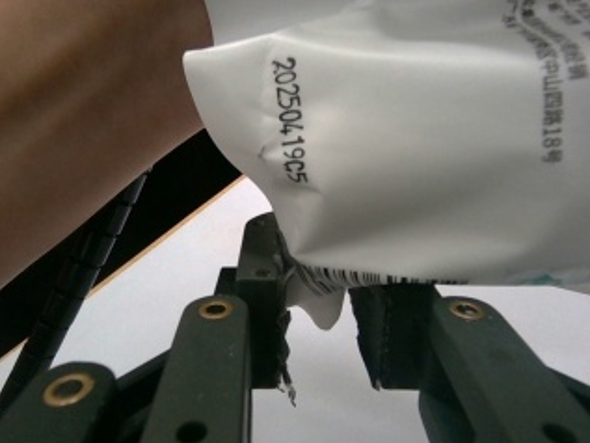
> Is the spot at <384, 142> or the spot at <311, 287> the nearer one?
The spot at <384, 142>.
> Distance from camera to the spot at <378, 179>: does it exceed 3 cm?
Yes.
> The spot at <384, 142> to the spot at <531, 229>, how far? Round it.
3 cm.
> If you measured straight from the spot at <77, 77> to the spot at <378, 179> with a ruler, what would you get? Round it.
9 cm.
